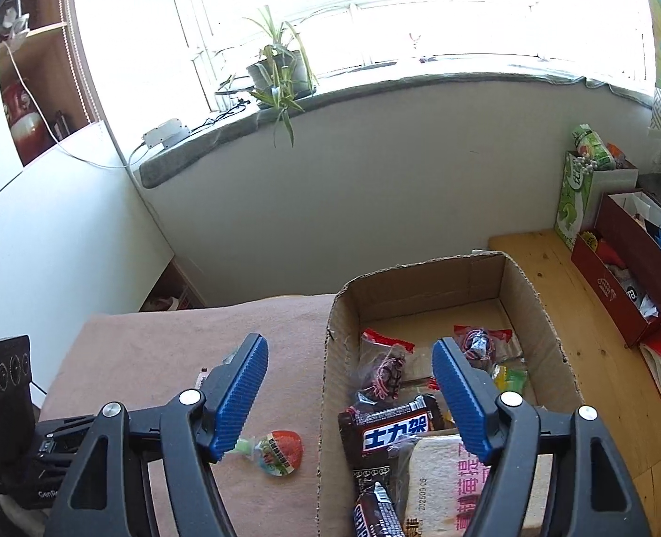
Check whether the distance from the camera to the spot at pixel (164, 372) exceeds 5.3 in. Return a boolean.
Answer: true
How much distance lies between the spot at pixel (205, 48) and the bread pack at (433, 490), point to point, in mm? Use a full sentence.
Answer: A straight line from the spot at pixel (205, 48) to the bread pack at (433, 490) would be 1627 mm long.
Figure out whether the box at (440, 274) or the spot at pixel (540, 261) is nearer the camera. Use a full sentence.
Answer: Between the box at (440, 274) and the spot at pixel (540, 261), the nearer to the camera turns out to be the box at (440, 274).
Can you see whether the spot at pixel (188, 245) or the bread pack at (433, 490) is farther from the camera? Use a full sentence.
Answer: Between the spot at pixel (188, 245) and the bread pack at (433, 490), the object deeper in the scene is the spot at pixel (188, 245).
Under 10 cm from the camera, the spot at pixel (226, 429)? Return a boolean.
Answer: true
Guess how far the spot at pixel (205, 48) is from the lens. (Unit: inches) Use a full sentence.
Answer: Along the camera's viewing axis, the spot at pixel (205, 48) is 39.4 in out.
